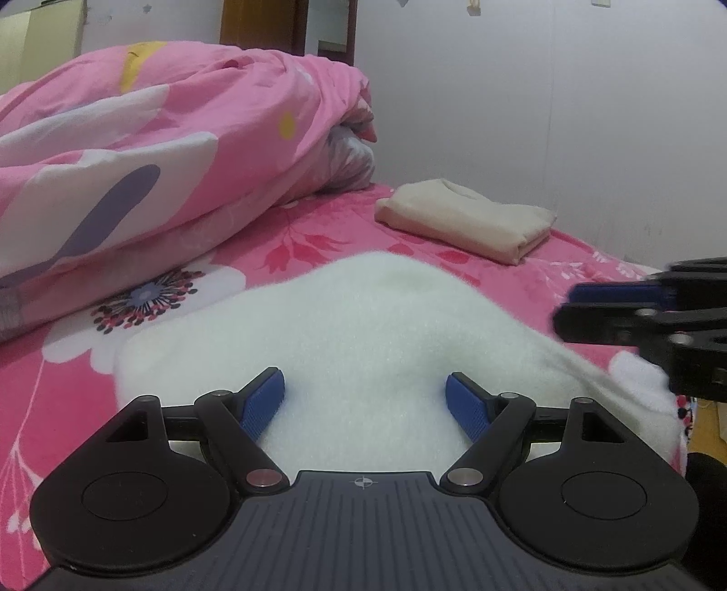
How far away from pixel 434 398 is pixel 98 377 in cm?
24.9

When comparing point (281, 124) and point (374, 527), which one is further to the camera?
point (281, 124)

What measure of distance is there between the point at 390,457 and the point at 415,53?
6.013ft

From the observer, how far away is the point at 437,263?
1.388 feet

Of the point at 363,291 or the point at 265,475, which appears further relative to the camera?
the point at 363,291

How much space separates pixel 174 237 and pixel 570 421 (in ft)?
1.31

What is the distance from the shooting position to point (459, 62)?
1.24 m

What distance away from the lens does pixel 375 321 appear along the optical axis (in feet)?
0.56

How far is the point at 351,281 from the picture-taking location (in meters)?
0.21

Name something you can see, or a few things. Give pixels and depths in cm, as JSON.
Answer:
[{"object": "white fleecy garment", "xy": [363, 318], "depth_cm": 17.5}, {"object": "pink flowered bed sheet", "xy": [317, 237], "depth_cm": 47.9}, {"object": "folded beige garment", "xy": [468, 218], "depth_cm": 47.0}, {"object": "bulky pink quilt", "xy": [159, 150], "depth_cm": 25.9}]

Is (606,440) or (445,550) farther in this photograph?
(606,440)

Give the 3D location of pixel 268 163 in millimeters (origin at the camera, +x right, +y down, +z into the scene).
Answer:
(-132, -188, 432)

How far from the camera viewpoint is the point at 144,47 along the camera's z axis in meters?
0.32

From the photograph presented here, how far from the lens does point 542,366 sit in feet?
0.47

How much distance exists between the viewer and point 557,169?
3.639 feet

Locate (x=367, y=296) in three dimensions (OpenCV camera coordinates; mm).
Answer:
(2, -2, 198)

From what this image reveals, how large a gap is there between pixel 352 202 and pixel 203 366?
1.847 feet

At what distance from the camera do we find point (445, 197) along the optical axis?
54.0cm
